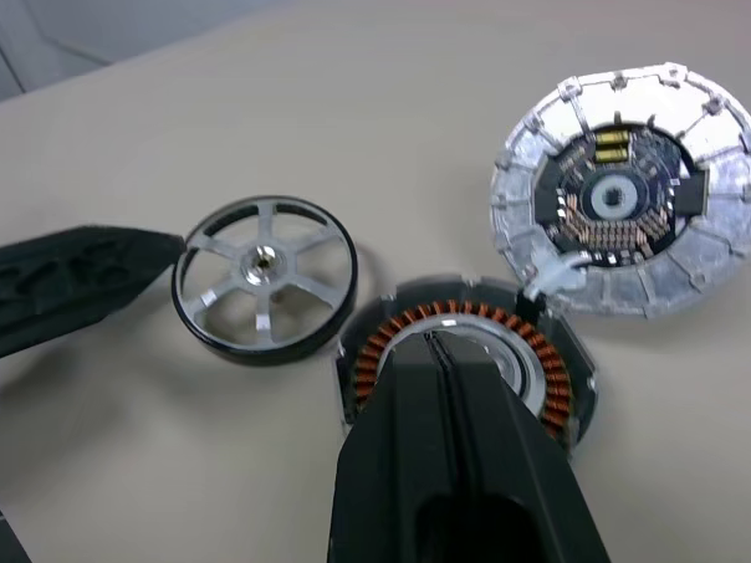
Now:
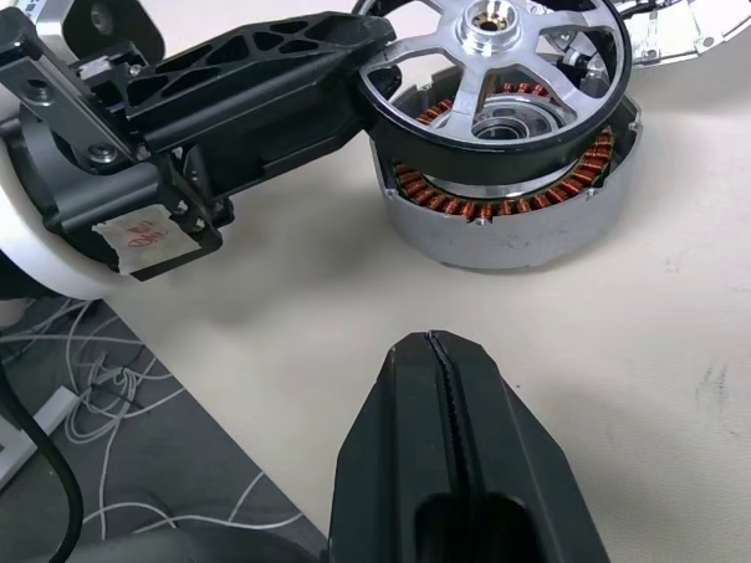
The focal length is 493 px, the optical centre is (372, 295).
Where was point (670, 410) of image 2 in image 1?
out of view
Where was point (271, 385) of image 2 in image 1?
out of view
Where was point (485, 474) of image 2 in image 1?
on the gripper
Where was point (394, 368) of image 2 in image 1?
on the gripper
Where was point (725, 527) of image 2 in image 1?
out of view
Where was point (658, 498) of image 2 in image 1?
out of view
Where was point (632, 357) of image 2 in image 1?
out of view
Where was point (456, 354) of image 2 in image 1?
on the gripper
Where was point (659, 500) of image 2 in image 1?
out of view
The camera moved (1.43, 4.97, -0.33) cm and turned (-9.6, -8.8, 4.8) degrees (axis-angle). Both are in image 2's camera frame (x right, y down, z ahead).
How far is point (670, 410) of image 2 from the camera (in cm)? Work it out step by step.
Match in image 1: out of view, so can't triangulate
Depth by eye ~ 13.0 cm
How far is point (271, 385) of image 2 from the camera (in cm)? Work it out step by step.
Match in image 1: out of view, so can't triangulate
Depth by eye ~ 17.1 cm
